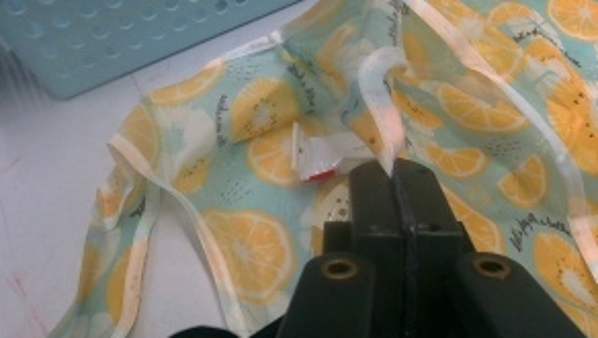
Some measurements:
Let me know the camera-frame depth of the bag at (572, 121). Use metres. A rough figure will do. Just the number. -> 0.18
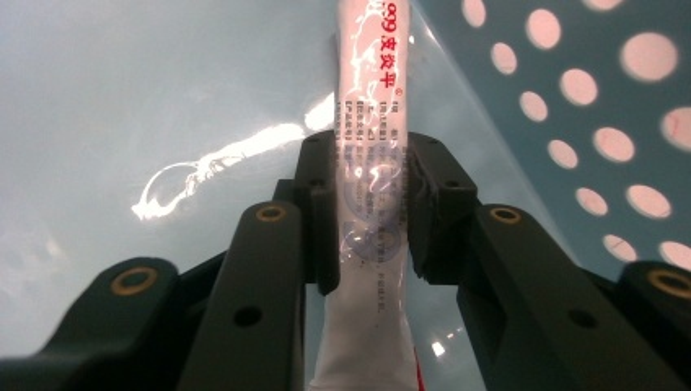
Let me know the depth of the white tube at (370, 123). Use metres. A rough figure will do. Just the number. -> 0.09
